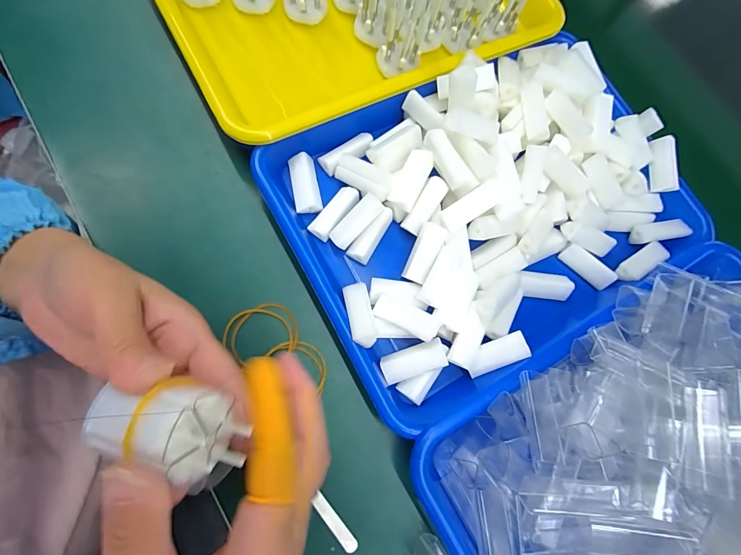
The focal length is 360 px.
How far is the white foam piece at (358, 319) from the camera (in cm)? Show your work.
Edges: (354, 283), (367, 348)
True size ≈ 4.6 cm
Size in the image = √((367 − 354)² + (348 − 283)²) = 66 px
Distance = focal length × true size / size in the image = 360 × 4.6 / 66 = 25.1 cm
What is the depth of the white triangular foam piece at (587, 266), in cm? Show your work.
Edges: (565, 248), (610, 284)
True size ≈ 5.0 cm
Size in the image = √((610 − 565)² + (284 − 248)²) = 58 px
Distance = focal length × true size / size in the image = 360 × 5.0 / 58 = 31.0 cm
